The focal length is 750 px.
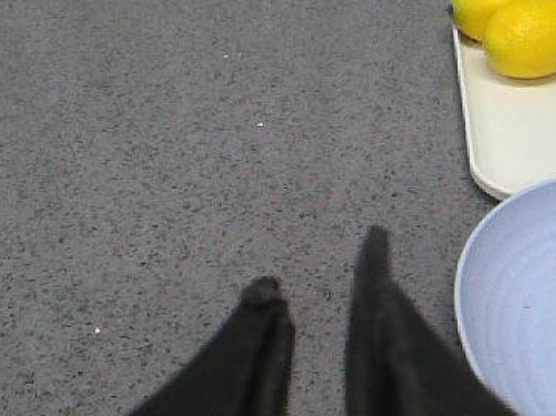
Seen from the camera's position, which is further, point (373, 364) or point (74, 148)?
point (74, 148)

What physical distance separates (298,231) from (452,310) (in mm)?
95

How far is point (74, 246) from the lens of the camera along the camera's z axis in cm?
40.7

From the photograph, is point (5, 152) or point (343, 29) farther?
point (343, 29)

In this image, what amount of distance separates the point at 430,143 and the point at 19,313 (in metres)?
0.259

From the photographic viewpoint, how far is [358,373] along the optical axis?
0.105m

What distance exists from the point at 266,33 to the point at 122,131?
0.173 m

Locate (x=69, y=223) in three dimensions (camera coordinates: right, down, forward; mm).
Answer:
(-113, 8, 422)

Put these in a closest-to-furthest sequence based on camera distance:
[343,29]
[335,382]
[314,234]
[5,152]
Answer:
[335,382]
[314,234]
[5,152]
[343,29]

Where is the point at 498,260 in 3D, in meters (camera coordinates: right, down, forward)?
(0.108, 0.026, 0.366)

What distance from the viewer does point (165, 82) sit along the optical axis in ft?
1.794

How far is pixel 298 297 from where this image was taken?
372 mm

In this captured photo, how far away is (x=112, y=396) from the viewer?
0.330 metres

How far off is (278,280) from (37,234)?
0.441ft

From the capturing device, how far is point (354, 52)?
1.903ft

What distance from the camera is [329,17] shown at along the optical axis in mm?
633

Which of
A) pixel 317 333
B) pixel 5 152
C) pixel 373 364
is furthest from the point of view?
pixel 5 152

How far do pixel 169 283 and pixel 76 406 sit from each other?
7.7 centimetres

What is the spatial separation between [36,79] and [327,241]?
27.1cm

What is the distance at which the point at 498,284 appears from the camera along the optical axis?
0.359 meters

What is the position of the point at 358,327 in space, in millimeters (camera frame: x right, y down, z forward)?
(12, 17, 108)

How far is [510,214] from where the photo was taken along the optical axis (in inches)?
14.79

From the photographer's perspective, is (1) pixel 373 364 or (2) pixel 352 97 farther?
(2) pixel 352 97
